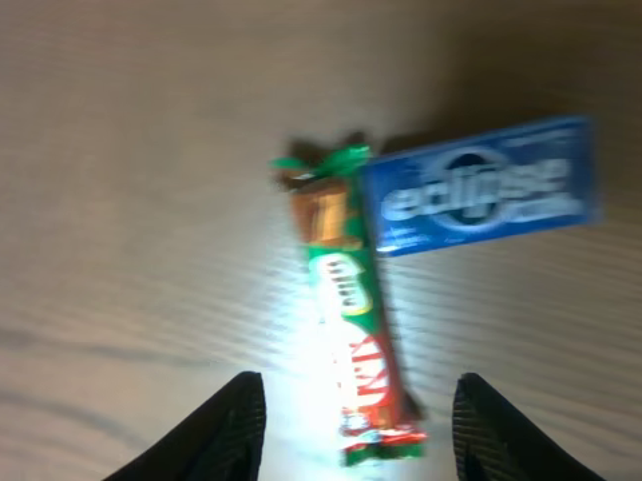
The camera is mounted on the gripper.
(1) Work out how far the red-and-green candy bar seen at [351, 314] is from the camera's viewpoint. Roughly is fine. Answer in a sentence.
Solution: From the lens, the red-and-green candy bar seen at [351, 314] is about 177 millimetres away.
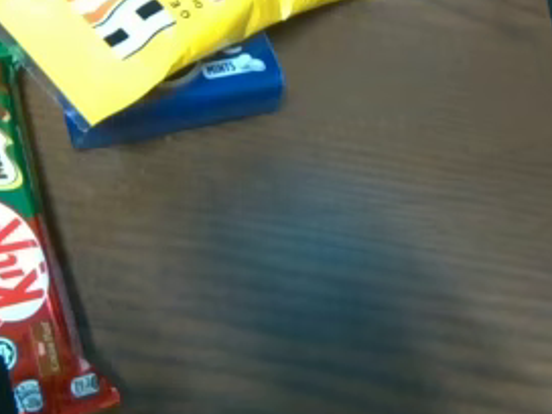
(2) Work out how far the KitKat bar seen at [7, 248] is from the camera's viewpoint. Roughly is fine. Answer in a sentence.
Solution: From the lens, the KitKat bar seen at [7, 248] is about 193 millimetres away.
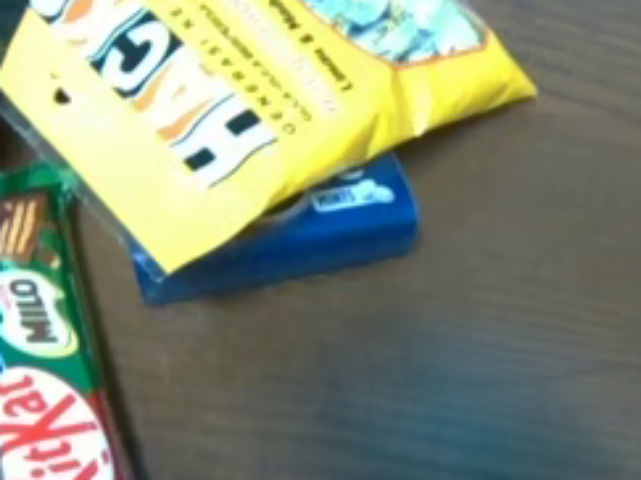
(3) Work out how far the KitKat bar seen at [59, 433] is from the camera's viewpoint. Roughly is fine. Answer in a sentence.
Solution: From the lens, the KitKat bar seen at [59, 433] is about 195 millimetres away.
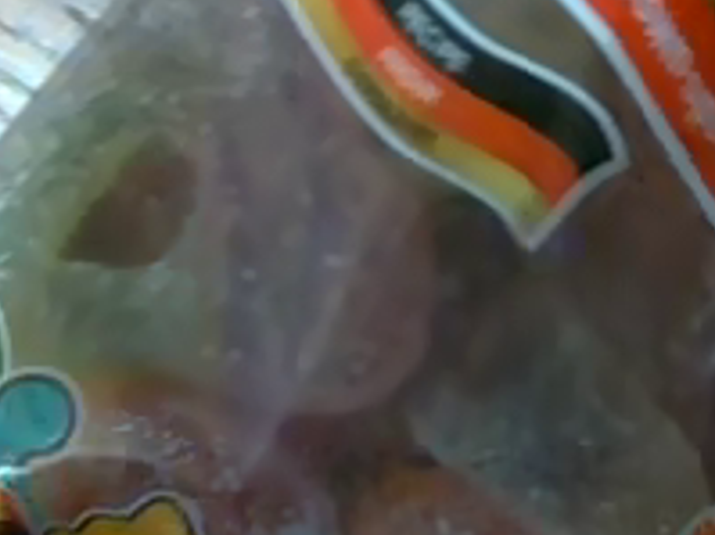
(4) Work out how far the bag seen at [706, 245] is from the camera's viewpoint. Roughly is fine. Answer in a sentence.
Solution: From the lens, the bag seen at [706, 245] is about 78 millimetres away.
